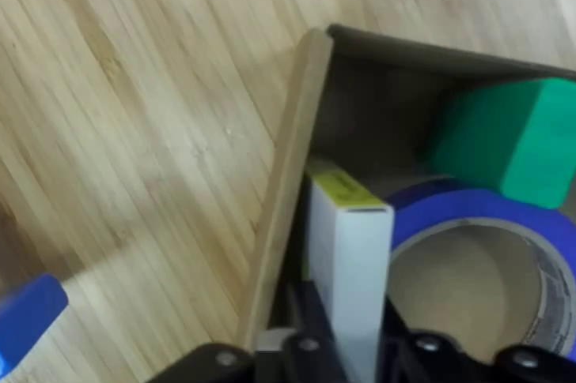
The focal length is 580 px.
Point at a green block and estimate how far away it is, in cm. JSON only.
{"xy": [517, 127], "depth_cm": 16.4}
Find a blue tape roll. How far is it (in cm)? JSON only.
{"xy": [440, 206], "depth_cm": 20.5}
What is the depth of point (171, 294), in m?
0.252
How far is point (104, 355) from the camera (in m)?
0.262
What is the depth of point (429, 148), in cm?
22.7
